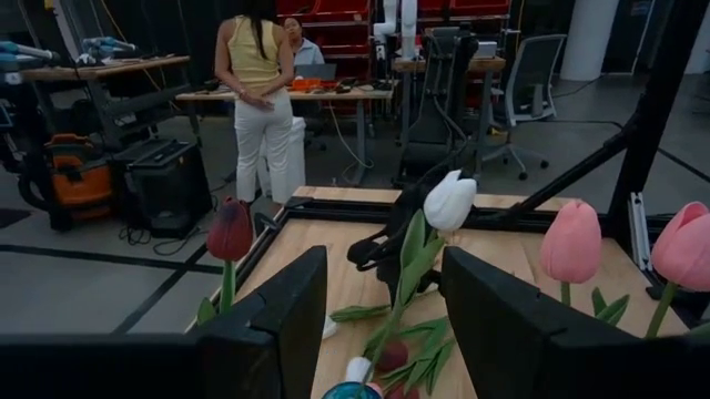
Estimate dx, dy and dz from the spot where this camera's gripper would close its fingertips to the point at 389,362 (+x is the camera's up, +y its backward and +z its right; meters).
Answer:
(-0.196, -0.371, 0.034)

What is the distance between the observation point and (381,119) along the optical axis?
13.131ft

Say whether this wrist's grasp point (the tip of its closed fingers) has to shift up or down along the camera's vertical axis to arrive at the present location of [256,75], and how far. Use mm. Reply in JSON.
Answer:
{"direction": "up", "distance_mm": 760}

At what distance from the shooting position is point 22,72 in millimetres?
2838

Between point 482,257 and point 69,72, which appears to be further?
point 69,72

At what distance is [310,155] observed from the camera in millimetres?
3625

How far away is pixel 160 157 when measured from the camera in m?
2.26

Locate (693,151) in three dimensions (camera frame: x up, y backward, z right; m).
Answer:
(0.494, -3.407, 3.227)

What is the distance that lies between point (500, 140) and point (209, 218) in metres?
2.81

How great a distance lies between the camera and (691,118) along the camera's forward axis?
4332 millimetres

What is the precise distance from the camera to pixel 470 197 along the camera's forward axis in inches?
10.30

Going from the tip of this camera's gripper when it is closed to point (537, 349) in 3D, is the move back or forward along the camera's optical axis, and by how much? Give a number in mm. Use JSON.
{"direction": "back", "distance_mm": 49}

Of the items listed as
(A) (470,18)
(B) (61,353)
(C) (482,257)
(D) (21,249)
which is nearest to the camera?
(B) (61,353)

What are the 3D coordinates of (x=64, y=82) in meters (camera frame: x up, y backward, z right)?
(1.052, -3.106, -2.559)

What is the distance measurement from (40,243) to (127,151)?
2.693ft

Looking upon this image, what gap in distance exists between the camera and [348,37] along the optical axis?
138.54 inches

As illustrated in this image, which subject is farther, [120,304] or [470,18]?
[470,18]

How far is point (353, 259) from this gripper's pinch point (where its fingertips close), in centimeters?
45.7

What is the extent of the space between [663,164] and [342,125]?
302.0 centimetres

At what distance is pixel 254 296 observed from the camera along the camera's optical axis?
73 millimetres

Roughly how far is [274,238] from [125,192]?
2051 mm

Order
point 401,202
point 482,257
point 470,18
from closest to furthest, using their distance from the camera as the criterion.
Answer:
point 401,202
point 482,257
point 470,18

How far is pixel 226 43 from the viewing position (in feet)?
6.60

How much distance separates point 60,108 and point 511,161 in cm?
410.4

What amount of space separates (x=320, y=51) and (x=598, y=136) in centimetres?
303.1

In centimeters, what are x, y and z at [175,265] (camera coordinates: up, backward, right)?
(-36.8, -209.3, -106.4)

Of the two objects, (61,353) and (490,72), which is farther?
(490,72)
